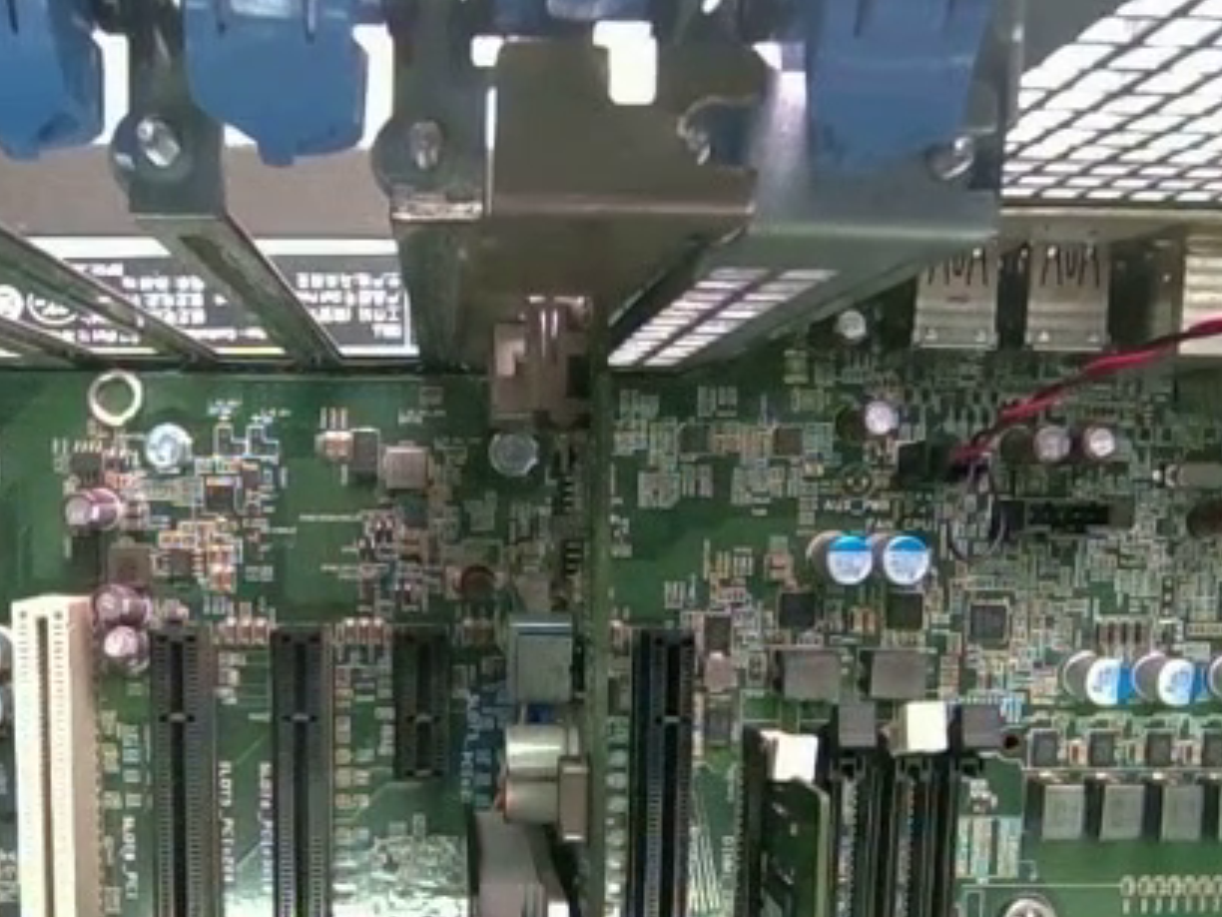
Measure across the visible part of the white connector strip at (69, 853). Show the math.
Physical size ≈ 1.2 cm
Endpoints: (20, 855), (98, 852)
Size in the image = √((98 − 20)² + (855 − 852)²) = 78 px
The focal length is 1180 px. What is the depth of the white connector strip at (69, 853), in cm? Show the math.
Depth = focal length × physical size / size in the image = 1180 × 1.2 / 78 = 18.2 cm
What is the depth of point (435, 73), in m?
0.088
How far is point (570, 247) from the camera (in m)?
0.104
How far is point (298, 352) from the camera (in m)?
0.184
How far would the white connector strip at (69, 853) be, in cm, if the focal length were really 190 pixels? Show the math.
Depth = focal length × physical size / size in the image = 190 × 1.2 / 78 = 2.9 cm
